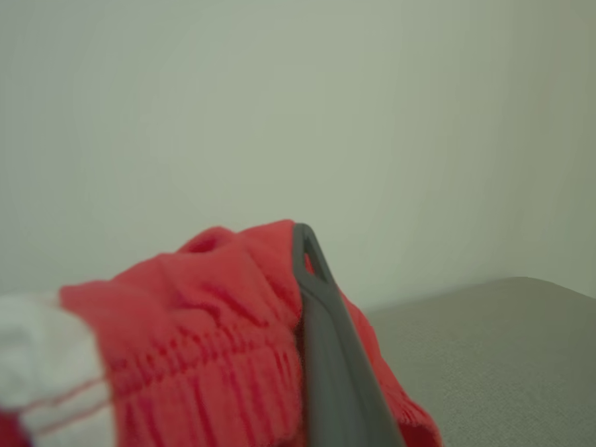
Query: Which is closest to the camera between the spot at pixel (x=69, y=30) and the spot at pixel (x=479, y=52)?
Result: the spot at pixel (x=69, y=30)
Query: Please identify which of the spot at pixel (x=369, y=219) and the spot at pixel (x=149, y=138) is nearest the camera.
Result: the spot at pixel (x=149, y=138)
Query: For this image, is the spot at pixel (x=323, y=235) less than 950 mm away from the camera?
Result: yes
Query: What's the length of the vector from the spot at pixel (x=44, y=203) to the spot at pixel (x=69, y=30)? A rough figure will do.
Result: 198 mm
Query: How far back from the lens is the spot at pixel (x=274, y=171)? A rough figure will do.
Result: 466 mm
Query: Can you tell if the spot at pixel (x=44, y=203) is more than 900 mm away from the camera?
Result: no
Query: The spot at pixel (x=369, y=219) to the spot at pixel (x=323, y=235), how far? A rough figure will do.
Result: 84 mm
